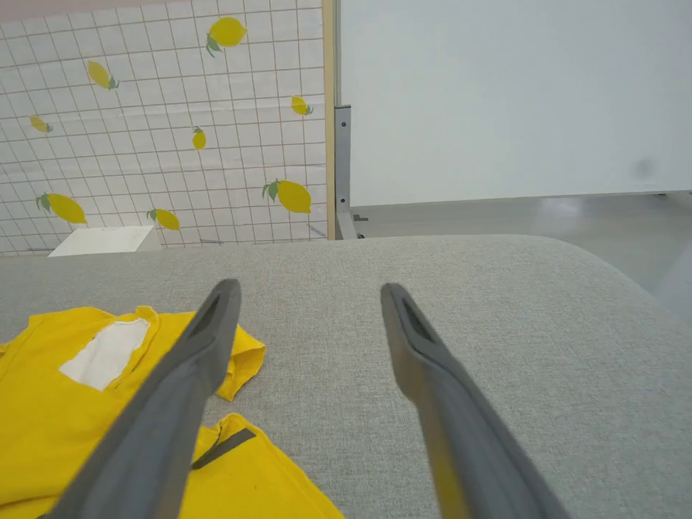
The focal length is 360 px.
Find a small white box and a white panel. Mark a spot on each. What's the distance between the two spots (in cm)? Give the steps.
Small white box: at (102, 240), depth ≈ 87.7 cm
White panel: at (522, 100), depth ≈ 89.9 cm
Difference across the image ≈ 112.2 cm
Depth difference = 89.9 - 87.7 = 2.2 cm
Distance = √(difference across the image² + depth difference²) = √(112.2² + 2.2²) = 112.2 cm
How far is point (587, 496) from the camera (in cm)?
18.3
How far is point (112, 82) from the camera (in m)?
0.726
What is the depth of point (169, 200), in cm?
87.7
